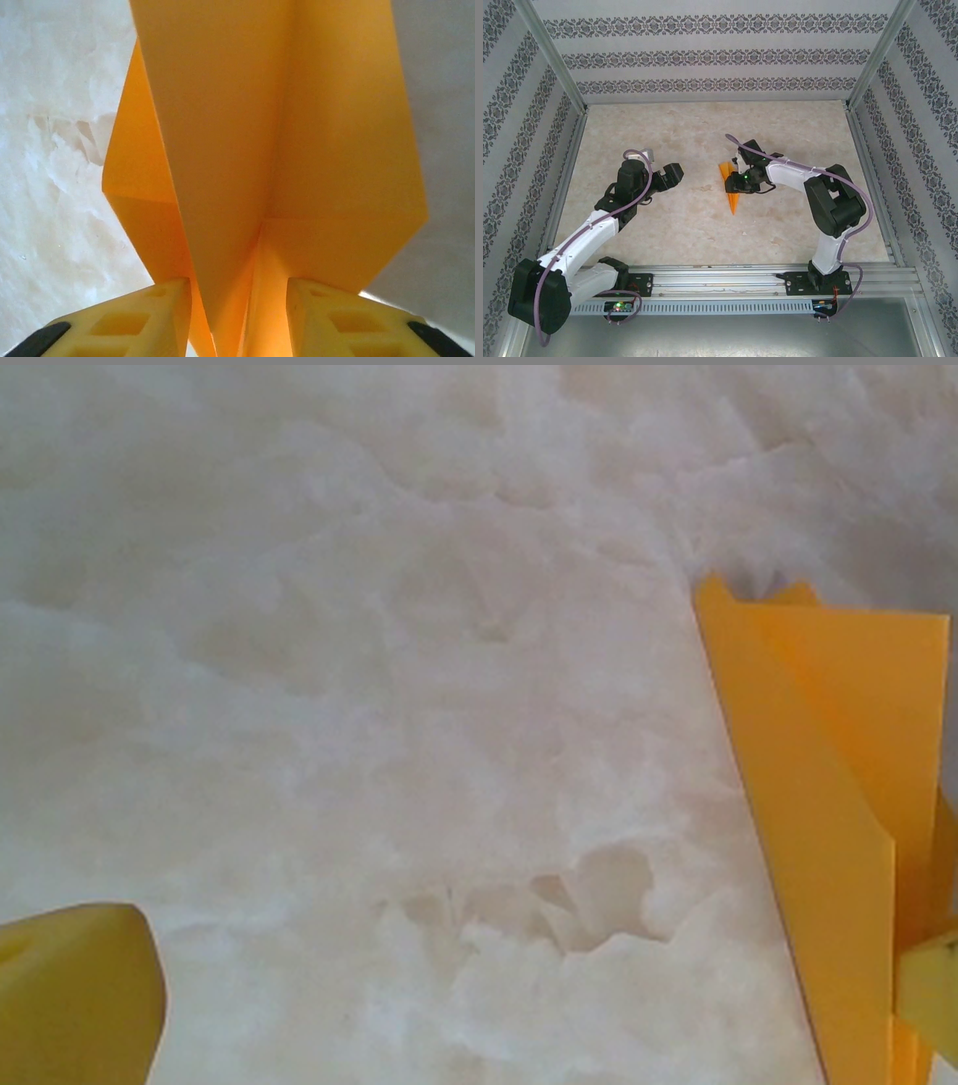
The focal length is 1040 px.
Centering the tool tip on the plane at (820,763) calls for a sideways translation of 52 mm right.
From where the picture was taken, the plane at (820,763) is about 296 mm away.
